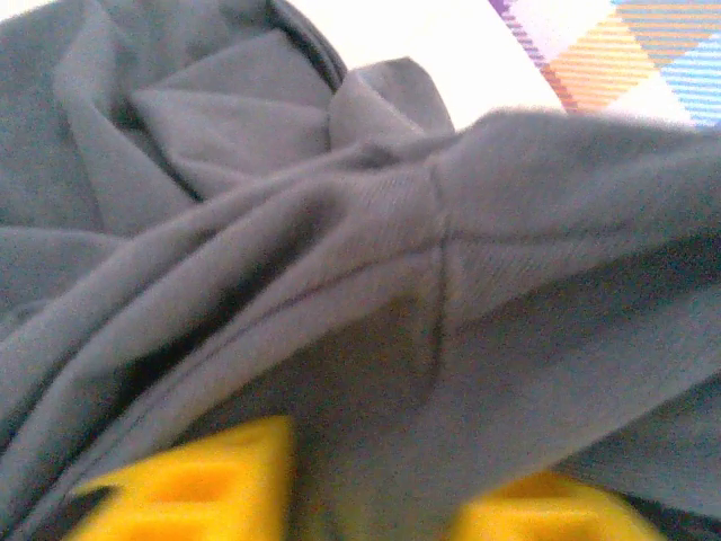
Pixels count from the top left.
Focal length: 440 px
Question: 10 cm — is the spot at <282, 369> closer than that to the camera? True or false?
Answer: true

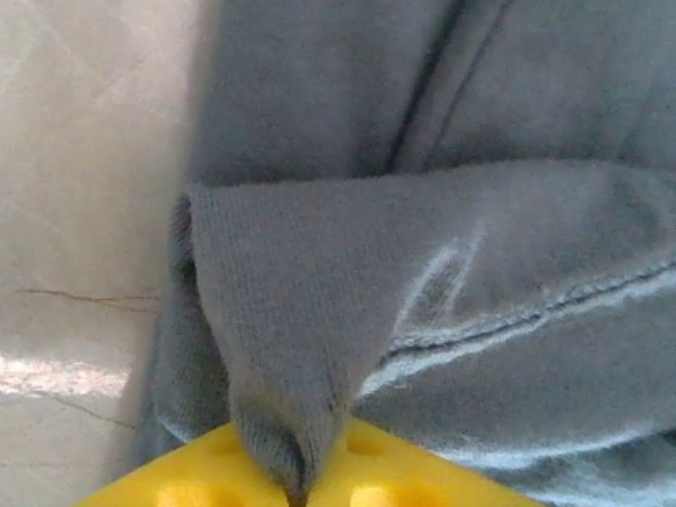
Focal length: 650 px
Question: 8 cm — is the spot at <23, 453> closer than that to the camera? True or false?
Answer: false

